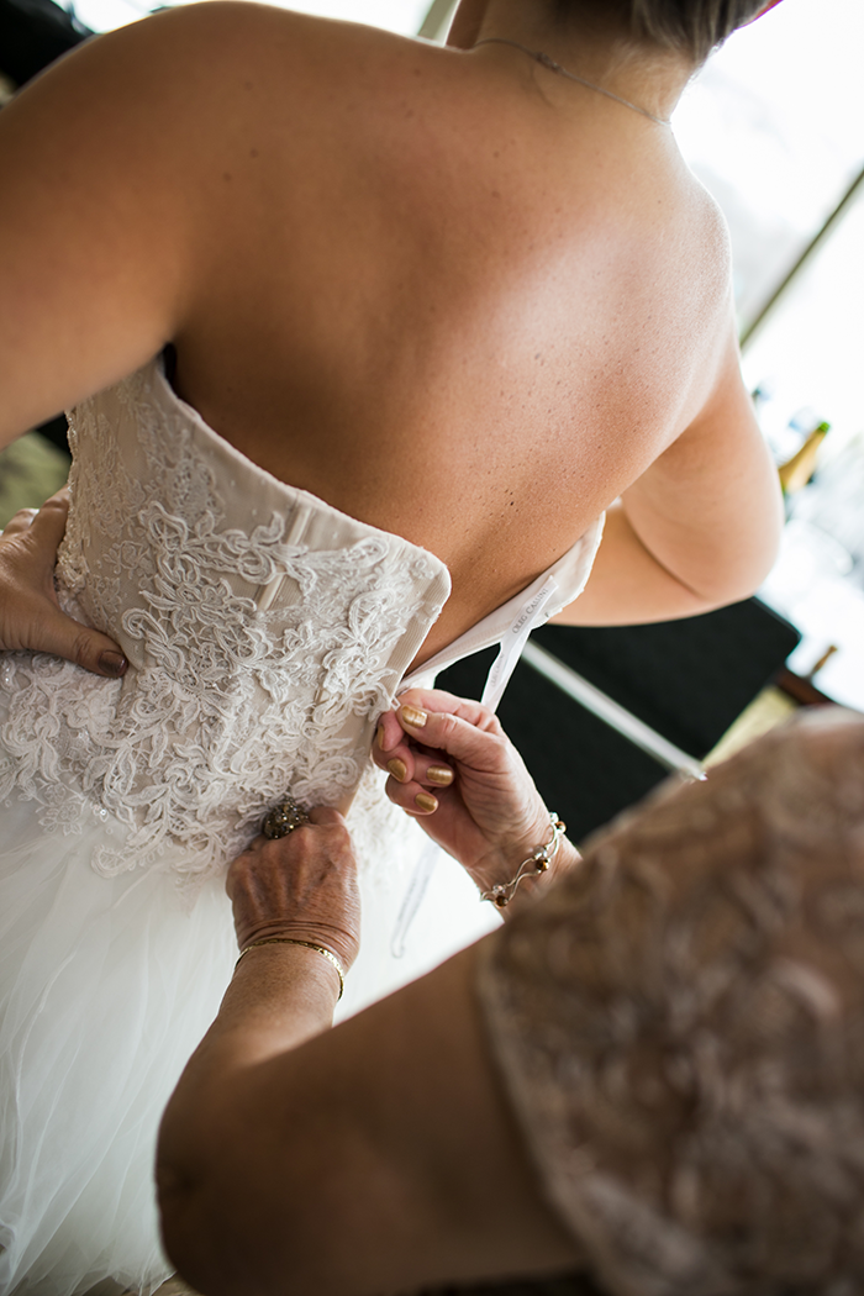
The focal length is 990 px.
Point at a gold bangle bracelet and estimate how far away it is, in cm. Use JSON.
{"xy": [306, 948], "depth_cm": 62.2}
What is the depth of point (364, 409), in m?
0.53
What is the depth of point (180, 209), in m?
0.47
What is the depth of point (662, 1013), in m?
0.34
